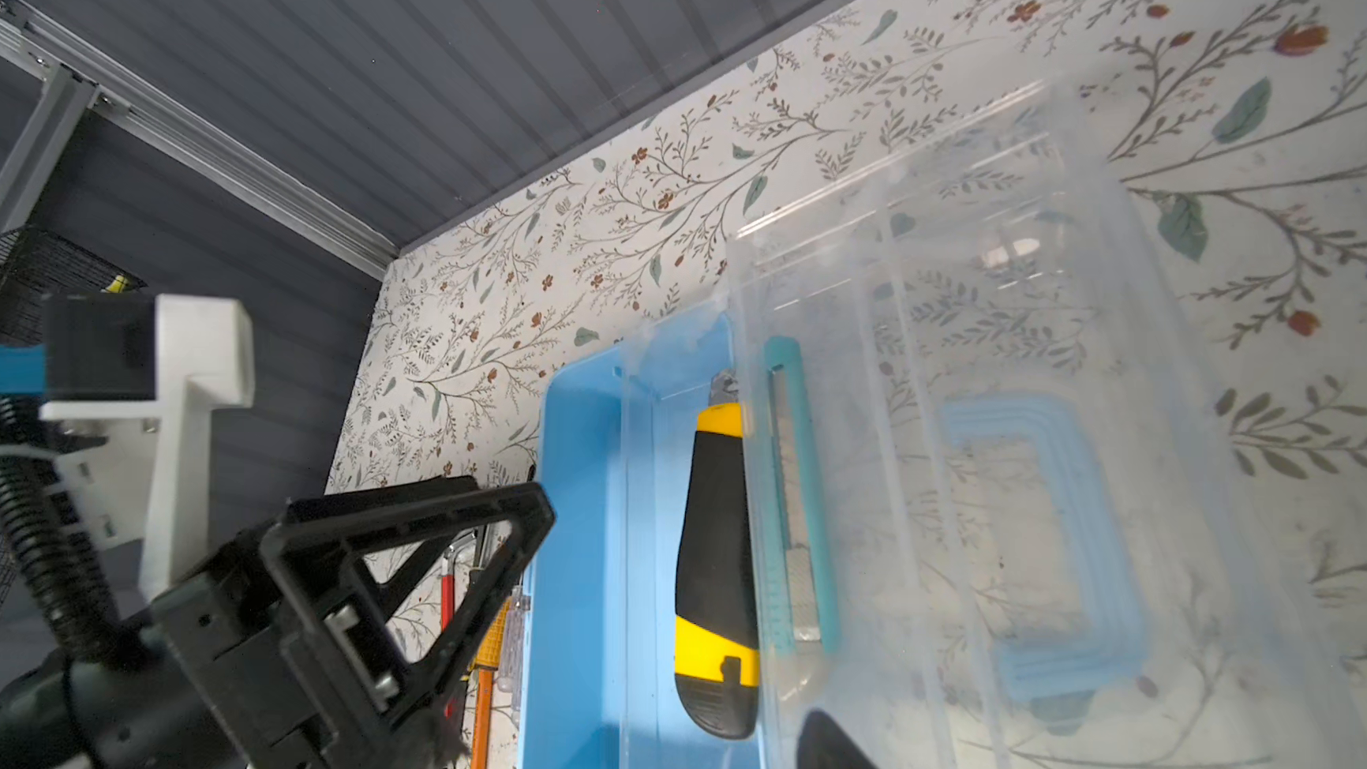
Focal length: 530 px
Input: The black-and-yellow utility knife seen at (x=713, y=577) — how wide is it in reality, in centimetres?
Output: 3.6
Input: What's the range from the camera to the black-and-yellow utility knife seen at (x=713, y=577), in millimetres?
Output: 241
